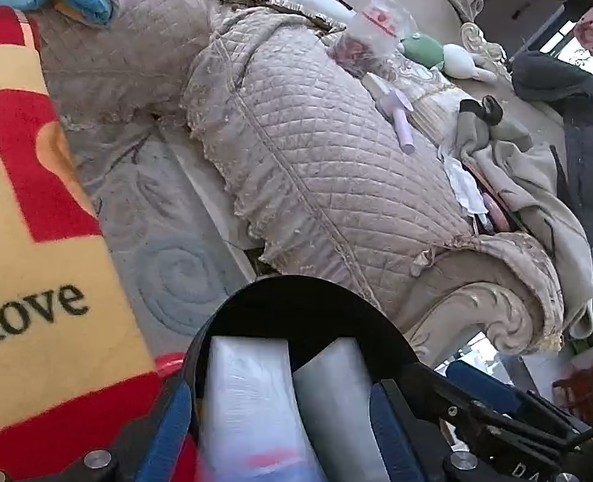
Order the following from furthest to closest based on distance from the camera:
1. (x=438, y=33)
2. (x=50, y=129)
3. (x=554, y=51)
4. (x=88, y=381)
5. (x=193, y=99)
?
1. (x=554, y=51)
2. (x=438, y=33)
3. (x=193, y=99)
4. (x=50, y=129)
5. (x=88, y=381)

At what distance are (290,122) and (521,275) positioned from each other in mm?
564

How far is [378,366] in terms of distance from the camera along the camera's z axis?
0.312 meters

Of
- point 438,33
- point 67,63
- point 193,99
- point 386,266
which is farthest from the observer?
point 438,33

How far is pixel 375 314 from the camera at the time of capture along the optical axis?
0.994ft

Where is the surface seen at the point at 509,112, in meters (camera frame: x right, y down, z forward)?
(0.689, -0.442, 1.041)

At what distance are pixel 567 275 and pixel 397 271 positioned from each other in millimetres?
397

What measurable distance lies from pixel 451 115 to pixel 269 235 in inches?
24.23

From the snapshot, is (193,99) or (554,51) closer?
(193,99)

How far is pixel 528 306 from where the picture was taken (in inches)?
20.23

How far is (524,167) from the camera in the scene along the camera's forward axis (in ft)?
2.902

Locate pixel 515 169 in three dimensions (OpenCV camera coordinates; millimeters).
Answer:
(599, -216, 901)

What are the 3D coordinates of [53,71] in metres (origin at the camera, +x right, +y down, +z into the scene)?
(-0.581, -0.444, 0.720)

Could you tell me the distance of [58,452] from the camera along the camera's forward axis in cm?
11.2

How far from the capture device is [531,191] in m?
0.872

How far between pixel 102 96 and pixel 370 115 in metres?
0.701

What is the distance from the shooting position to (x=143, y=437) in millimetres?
79

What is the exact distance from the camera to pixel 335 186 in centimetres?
73.2

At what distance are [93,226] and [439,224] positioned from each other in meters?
0.641

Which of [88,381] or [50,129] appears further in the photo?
[50,129]

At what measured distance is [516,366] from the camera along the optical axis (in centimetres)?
150.8

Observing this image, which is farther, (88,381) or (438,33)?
(438,33)

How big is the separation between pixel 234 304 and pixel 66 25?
0.850m
